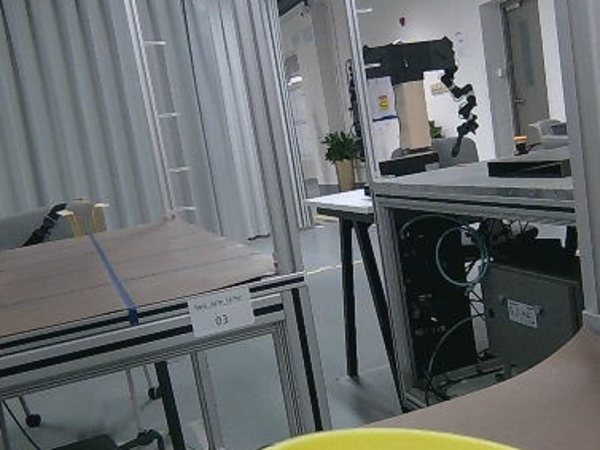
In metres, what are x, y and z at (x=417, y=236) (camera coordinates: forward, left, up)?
(2.451, -0.394, -0.037)

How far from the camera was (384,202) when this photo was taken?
7.526 ft

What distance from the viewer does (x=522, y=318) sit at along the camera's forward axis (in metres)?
2.12

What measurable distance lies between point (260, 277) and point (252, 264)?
125 millimetres

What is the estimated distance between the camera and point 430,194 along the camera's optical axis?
6.496 ft

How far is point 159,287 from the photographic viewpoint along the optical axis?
108.1 centimetres

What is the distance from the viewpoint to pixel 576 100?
0.39 meters

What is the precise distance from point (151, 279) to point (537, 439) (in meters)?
0.90

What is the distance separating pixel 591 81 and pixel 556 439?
184 millimetres

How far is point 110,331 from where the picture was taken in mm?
933

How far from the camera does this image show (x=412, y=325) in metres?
2.47

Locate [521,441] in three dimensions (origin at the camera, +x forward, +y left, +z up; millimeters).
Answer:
(329, -101, -99)

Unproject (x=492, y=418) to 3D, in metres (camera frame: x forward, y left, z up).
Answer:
(0.356, -0.095, -0.096)

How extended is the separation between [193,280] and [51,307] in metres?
0.20

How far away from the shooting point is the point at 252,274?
1.04 meters

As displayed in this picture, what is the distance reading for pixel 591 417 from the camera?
13.28 inches
